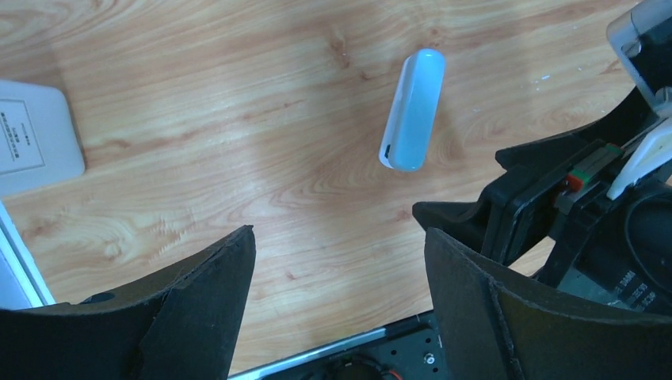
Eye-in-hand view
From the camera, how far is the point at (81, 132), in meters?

0.29 m

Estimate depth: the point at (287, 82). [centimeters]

31 cm

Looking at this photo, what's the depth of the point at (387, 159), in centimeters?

31 cm

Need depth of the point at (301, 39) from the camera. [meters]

0.30 m

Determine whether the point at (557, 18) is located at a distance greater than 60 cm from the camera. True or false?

false

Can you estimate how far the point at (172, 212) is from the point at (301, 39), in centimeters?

20 cm

